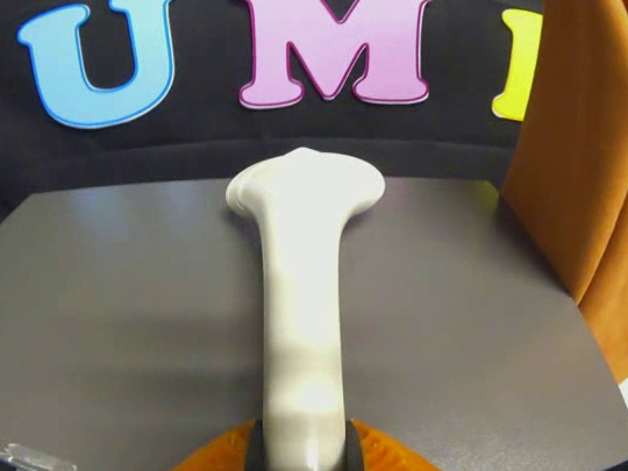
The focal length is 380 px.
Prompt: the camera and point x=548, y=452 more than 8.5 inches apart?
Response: No.

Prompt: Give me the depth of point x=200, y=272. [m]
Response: 0.249 metres.

